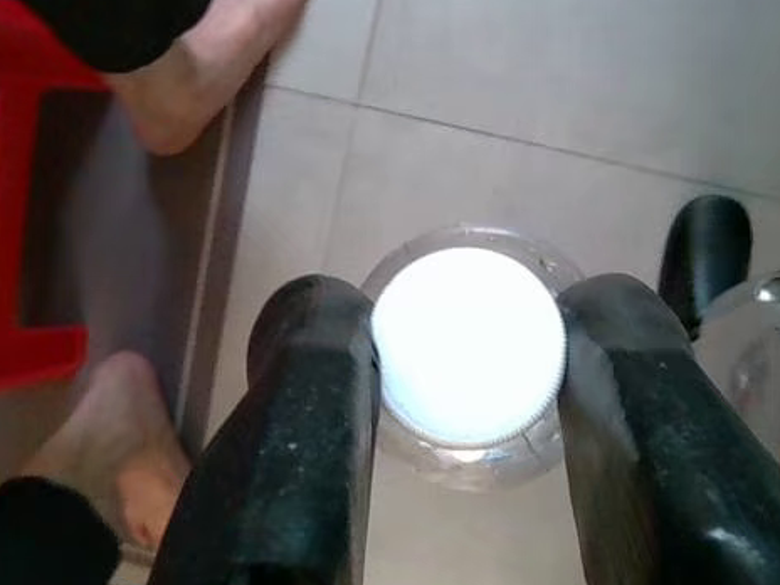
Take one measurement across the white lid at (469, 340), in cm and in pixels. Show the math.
True size ≈ 2.7 cm
Endpoints: (455, 250), (487, 444)
Size in pixels = √((487 - 455)² + (444 - 250)²) = 197 px
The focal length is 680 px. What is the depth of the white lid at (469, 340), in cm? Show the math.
Depth = focal length · true size / size in pixels = 680 · 2.7 / 197 = 9.3 cm
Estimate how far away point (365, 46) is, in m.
0.639
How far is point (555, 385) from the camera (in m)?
0.091
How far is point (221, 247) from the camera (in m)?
0.678
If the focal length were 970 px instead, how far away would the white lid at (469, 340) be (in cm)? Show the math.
Depth = focal length · true size / size in pixels = 970 · 2.7 / 197 = 13.3 cm
